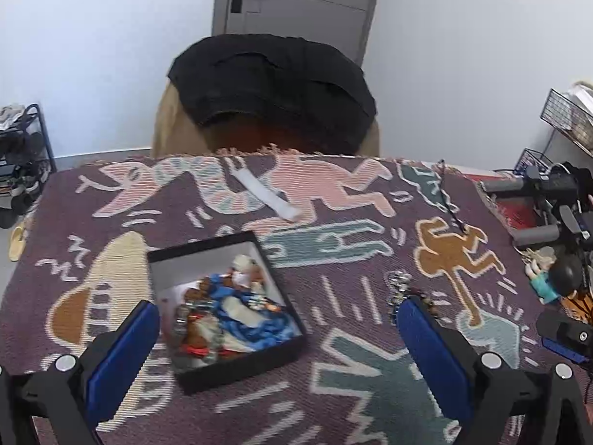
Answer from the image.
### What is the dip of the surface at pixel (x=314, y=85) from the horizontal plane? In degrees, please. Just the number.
54

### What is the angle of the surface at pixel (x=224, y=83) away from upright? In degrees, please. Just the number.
56

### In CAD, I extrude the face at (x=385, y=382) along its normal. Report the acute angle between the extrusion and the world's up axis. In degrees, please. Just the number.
0

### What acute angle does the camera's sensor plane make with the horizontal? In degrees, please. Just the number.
48

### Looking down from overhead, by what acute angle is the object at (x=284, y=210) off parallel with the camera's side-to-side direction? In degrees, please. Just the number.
44

